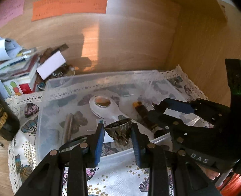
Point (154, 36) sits 0.325 m from the camera.
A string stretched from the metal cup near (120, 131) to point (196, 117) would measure 0.146 m.
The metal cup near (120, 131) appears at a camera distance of 0.113 m.
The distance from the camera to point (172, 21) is 0.292 m.
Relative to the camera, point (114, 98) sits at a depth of 0.254 m.
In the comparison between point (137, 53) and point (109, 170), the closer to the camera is point (109, 170).
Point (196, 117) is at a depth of 0.148 m.
